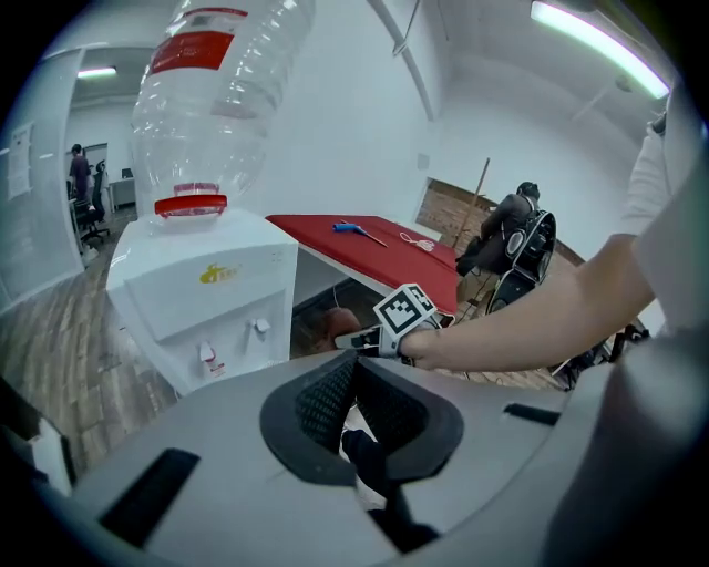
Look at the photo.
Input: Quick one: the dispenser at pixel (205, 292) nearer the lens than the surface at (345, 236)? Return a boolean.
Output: true
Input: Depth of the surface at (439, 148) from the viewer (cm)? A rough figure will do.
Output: 166 centimeters or so.
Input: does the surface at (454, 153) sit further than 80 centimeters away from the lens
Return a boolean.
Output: true
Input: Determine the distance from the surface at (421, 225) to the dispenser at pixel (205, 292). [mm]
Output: Around 2554 millimeters.
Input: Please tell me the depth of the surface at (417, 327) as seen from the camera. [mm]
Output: Depth: 251 millimeters.
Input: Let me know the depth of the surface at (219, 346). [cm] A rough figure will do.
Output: Maybe 25 centimeters.
